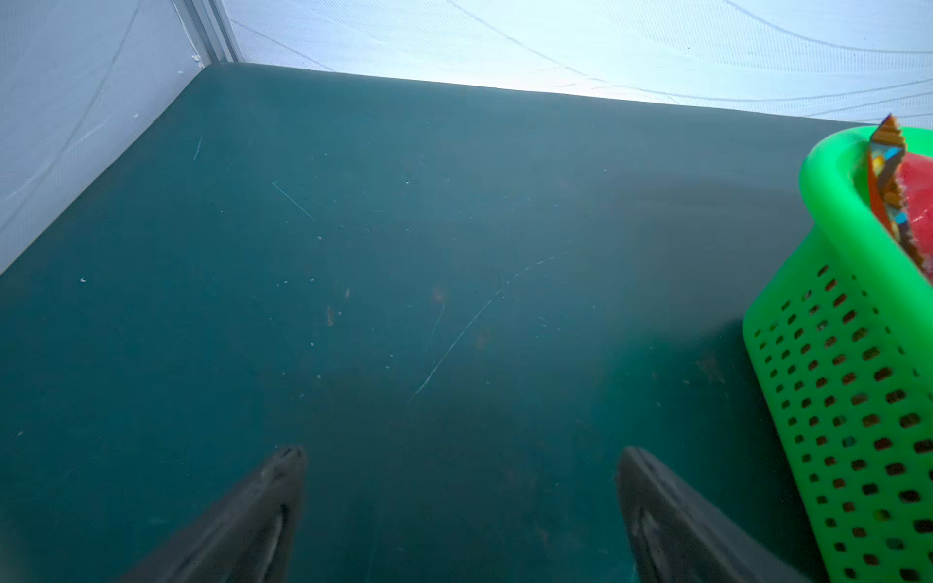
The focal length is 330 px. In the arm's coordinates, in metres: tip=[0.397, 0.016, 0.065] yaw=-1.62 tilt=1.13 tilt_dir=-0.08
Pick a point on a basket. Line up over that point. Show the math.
Basket: at (833, 353)
Going straight down, the gripper lands at: (453, 497)
Offset right in the picture ≈ 0.150 m
Offset up in the picture ≈ 0.041 m
Picture right, in the arm's axes = (cos(yaw), sin(yaw)) = (cos(-1.62), sin(-1.62)) = (-0.049, -0.999)
Picture up, in the arm's axes = (-sin(yaw), cos(yaw)) = (0.999, -0.049)
Move = offset right × picture right + offset up × picture up = 0.150 × (-0.049, -0.999) + 0.041 × (0.999, -0.049) = (0.034, -0.152) m
Target = tip + move = (0.397, 0.016) + (0.034, -0.152) = (0.431, -0.136) m
Distance to move = √(0.034² + (-0.152)²) = 0.156 m
Lined up before the move (within 0.02 m)? 0.156 ≥ 0.02, so no
